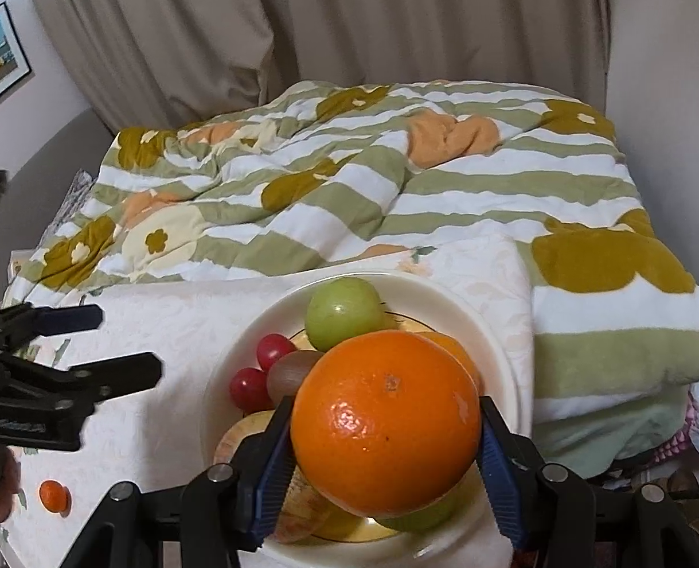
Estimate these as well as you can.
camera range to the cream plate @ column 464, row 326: 209 mm.
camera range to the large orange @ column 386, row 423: 81 mm.
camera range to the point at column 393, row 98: 911 mm.
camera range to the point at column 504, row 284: 240 mm.
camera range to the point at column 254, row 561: 169 mm.
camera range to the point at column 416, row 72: 1100 mm.
